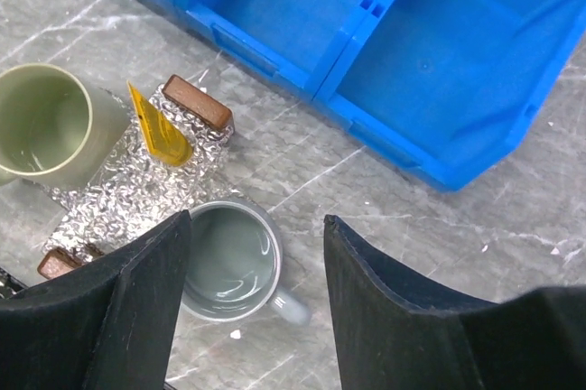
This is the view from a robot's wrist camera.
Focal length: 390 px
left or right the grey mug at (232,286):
left
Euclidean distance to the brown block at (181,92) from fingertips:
202 mm
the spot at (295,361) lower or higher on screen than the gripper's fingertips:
lower
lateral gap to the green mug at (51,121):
207 mm left
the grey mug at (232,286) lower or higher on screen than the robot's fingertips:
lower
